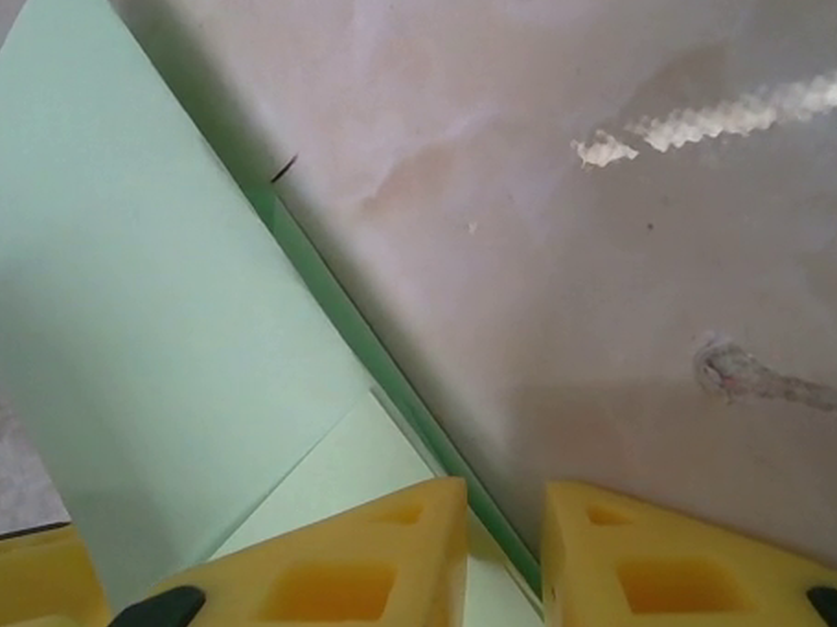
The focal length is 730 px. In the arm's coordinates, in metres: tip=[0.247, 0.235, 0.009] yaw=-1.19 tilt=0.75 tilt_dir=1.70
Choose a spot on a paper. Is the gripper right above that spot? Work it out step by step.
Paper: at (170, 366)
Going straight down, the gripper lands at: (523, 500)
Error right in the picture ≈ -0.062 m
Error up in the picture ≈ 0.007 m
Picture right, in the arm's axes = (cos(yaw), sin(yaw)) = (cos(-1.19), sin(-1.19)) = (0.372, -0.928)
Picture up, in the arm's axes = (-sin(yaw), cos(yaw)) = (0.928, 0.372)
Move = error right × picture right + error up × picture up = -0.062 × (0.372, -0.928) + 0.007 × (0.928, 0.372) = (-0.017, 0.060) m
Goal = tip + move = (0.247, 0.235) + (-0.017, 0.060) = (0.230, 0.295) m
Distance to move = √((-0.017)² + 0.060²) = 0.062 m
Lined up (within 0.02 m)? 0.062 ≥ 0.02, so no
